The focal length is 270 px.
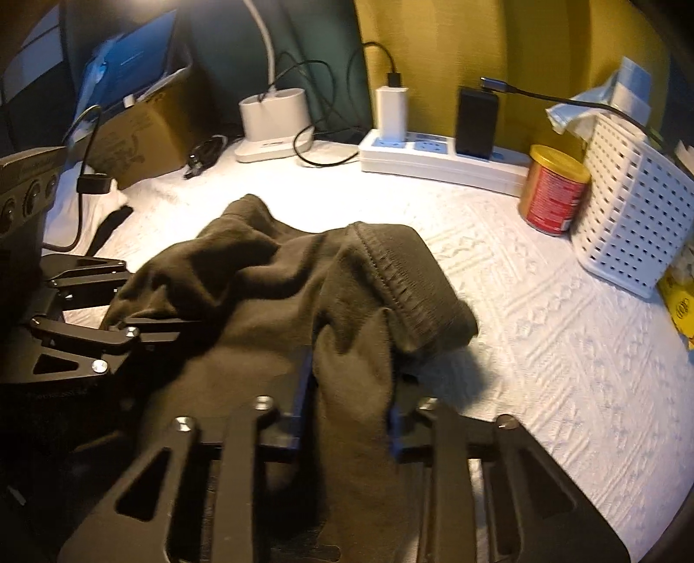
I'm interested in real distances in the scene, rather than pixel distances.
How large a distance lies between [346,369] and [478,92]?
0.242m

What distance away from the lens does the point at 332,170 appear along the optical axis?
0.259 m

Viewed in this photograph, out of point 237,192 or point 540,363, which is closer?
point 540,363

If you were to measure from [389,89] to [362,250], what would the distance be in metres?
0.207

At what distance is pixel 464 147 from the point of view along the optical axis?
21.0 cm

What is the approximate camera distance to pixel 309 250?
5.61 inches

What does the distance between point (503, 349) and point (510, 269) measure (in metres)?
0.062

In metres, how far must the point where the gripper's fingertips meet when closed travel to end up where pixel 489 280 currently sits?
0.101

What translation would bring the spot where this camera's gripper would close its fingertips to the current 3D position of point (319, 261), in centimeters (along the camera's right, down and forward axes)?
(-1.3, -4.8, 1.2)

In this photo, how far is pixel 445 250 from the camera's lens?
0.171 meters

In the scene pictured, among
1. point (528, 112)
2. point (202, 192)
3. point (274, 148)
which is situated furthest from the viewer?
point (274, 148)

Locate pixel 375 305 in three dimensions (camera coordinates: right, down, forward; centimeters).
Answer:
(1.2, 0.8, 10.3)

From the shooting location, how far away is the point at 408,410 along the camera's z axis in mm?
75

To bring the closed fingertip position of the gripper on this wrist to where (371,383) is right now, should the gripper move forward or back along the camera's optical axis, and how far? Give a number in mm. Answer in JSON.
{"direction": "back", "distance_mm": 42}

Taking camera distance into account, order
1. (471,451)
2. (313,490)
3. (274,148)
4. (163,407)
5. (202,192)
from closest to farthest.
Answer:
(471,451)
(313,490)
(163,407)
(202,192)
(274,148)

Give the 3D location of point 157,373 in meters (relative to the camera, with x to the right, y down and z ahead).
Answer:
(-0.107, 0.052, 0.121)

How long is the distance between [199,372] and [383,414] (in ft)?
0.319

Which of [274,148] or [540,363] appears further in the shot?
[274,148]

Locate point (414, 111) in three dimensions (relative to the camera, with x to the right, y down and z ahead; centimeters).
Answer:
(7.7, -18.7, 24.0)

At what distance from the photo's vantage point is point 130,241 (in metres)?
0.221

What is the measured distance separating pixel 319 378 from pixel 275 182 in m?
0.220

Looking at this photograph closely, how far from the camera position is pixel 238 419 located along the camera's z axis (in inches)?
2.59

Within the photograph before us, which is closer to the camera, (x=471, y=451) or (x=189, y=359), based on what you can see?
(x=471, y=451)

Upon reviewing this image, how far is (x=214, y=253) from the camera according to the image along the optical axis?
0.424 ft

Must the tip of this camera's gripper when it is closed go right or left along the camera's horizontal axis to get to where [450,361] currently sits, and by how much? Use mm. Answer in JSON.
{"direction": "right", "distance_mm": 52}

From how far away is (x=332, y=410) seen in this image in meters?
0.088
